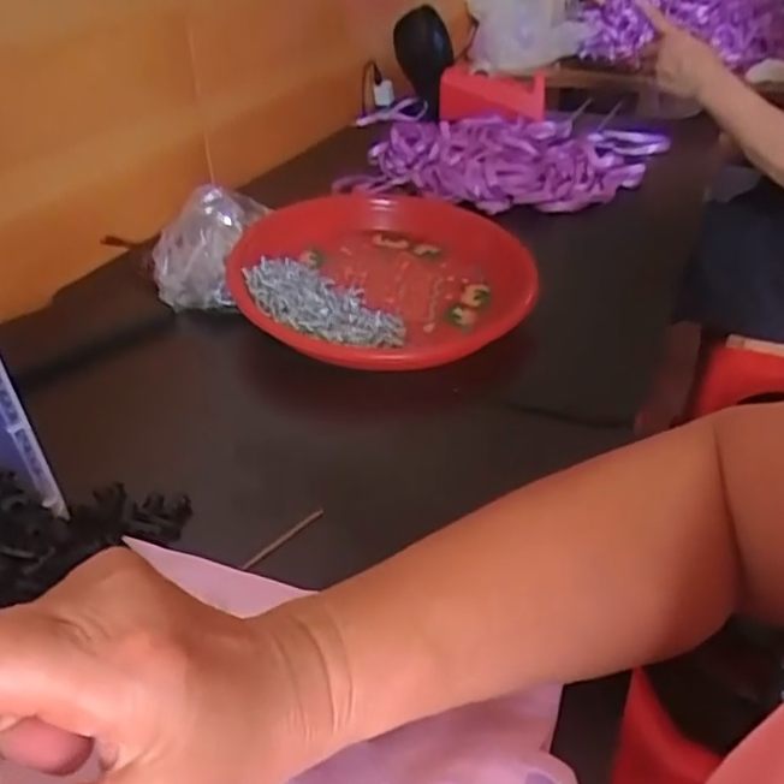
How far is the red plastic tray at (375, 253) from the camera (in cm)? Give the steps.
Edges: (224, 271), (539, 286)
Actual size ≈ 25.5 cm
Size in the image = sqrt((539 - 224)^2 + (286 - 271)^2) = 315 px
Focal length ≈ 780 px
Distance from the camera = focal length * actual size / size in the image = 780 * 25.5 / 315 = 63.1 cm
